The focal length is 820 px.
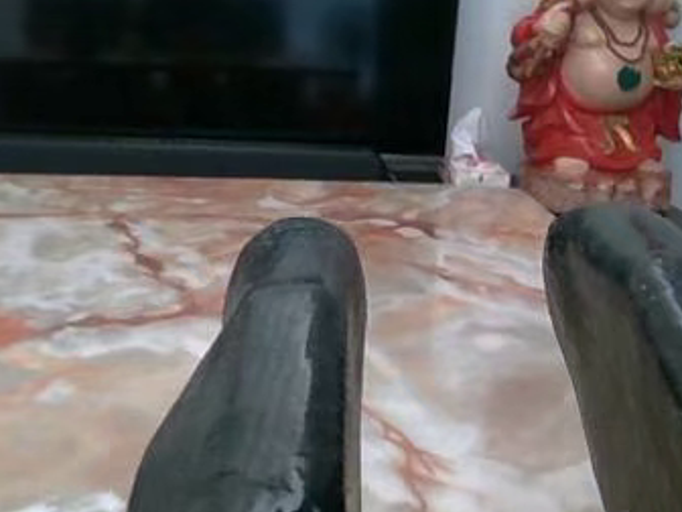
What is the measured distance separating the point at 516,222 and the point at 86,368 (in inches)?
16.13

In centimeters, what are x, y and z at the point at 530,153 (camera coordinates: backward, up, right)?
(-141.7, 17.6, 33.0)

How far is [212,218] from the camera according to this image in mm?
691

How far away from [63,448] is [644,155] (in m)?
1.243

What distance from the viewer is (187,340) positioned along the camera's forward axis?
45.7 centimetres

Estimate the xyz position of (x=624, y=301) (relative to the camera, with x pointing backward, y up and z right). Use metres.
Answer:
(-0.075, -0.004, 0.026)

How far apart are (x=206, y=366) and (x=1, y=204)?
2.332ft

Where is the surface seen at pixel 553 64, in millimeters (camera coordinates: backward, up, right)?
(-1353, 317, 352)

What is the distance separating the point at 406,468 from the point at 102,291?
262 millimetres

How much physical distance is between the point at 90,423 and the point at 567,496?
21.0 cm

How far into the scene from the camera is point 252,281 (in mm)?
87

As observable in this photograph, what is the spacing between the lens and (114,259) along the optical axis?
1.913 feet

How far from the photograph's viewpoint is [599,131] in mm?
1370

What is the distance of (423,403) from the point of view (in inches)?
15.57

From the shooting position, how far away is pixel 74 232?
64.0cm

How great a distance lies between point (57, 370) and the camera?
1.367 ft

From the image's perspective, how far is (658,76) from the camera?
4.420ft

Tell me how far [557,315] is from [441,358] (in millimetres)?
341
